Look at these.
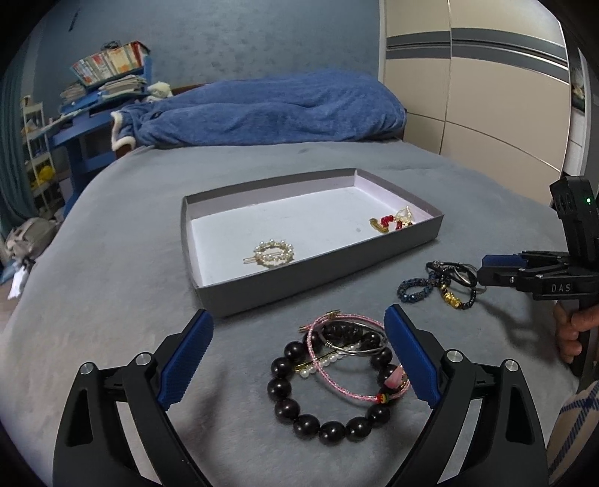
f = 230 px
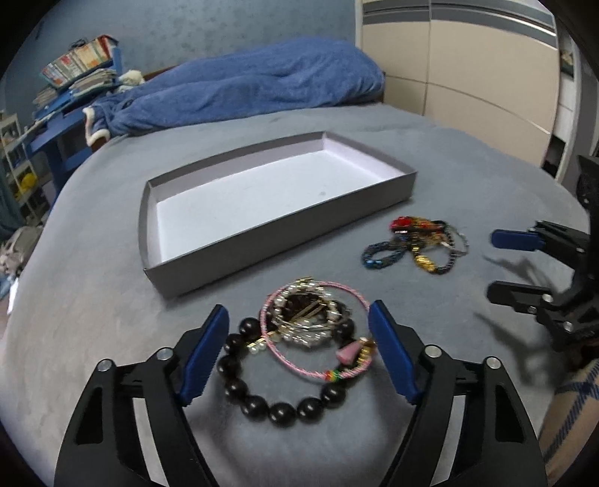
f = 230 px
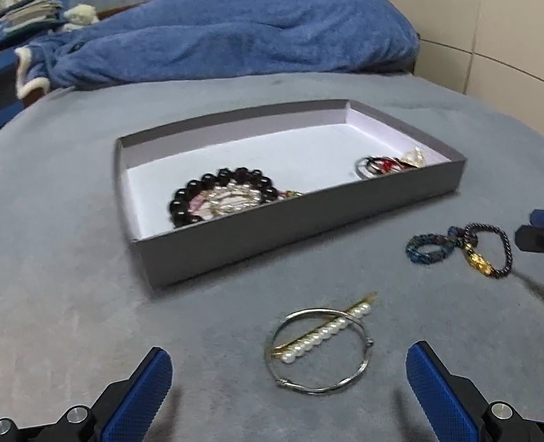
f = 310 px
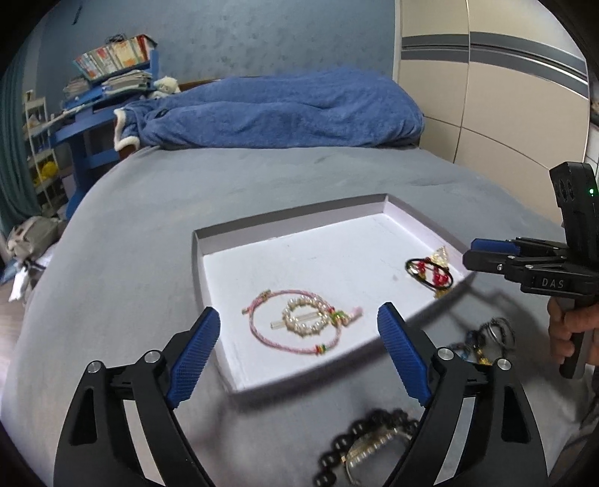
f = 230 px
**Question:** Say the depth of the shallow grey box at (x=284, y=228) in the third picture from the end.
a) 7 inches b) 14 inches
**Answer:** a

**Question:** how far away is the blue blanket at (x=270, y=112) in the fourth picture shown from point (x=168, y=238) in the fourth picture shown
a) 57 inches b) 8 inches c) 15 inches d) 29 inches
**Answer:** d

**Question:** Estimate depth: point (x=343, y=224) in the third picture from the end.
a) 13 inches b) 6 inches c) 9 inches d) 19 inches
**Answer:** c

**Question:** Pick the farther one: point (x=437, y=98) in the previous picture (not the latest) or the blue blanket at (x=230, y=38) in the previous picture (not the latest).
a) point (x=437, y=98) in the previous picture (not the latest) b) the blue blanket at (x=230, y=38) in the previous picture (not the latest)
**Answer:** b

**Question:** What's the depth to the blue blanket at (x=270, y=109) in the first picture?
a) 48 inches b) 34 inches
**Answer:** b

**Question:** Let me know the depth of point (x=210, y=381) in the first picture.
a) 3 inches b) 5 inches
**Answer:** b

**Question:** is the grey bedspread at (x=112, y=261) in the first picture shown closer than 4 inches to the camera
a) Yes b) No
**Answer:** b

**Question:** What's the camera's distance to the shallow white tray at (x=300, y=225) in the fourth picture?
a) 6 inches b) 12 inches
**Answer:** b

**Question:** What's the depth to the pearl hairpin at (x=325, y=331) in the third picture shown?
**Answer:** 6 inches.

